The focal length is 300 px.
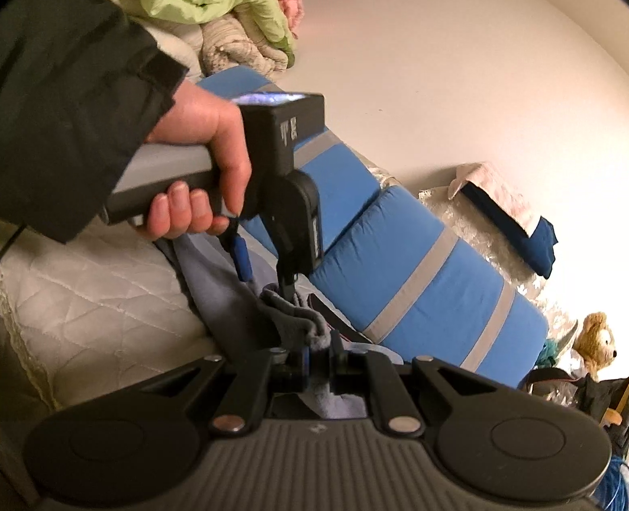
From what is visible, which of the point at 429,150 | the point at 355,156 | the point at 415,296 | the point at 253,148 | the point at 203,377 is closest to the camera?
the point at 203,377

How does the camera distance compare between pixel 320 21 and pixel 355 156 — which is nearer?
pixel 355 156

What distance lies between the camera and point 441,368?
0.260 feet

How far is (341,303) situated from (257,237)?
0.772ft

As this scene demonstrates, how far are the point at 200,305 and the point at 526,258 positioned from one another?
802 mm

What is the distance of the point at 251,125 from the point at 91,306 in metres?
0.18

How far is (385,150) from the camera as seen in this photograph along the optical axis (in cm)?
99.8

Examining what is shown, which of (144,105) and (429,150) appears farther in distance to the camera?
(429,150)

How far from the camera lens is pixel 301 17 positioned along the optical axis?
101.5 centimetres

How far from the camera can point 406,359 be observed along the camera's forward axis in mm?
591

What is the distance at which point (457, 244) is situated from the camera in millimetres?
663

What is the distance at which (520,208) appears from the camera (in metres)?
0.66

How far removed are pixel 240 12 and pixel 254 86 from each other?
1.013 ft

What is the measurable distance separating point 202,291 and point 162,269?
5.3cm

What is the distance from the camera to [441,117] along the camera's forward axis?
0.95 meters

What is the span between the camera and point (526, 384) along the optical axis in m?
0.55

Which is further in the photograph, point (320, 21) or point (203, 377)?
point (320, 21)

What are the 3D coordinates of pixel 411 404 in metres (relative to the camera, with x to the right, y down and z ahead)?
(0.023, 0.035, 0.062)

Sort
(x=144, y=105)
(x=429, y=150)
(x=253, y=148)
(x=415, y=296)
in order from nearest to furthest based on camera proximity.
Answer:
(x=144, y=105)
(x=253, y=148)
(x=415, y=296)
(x=429, y=150)

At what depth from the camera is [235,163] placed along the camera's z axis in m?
0.17

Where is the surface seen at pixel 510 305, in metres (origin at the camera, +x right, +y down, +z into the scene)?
(0.477, 0.118, 0.610)

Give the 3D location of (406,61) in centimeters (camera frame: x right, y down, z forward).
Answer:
(36.1, -77.2, 96.9)

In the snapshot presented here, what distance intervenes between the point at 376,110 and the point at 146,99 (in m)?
1.05
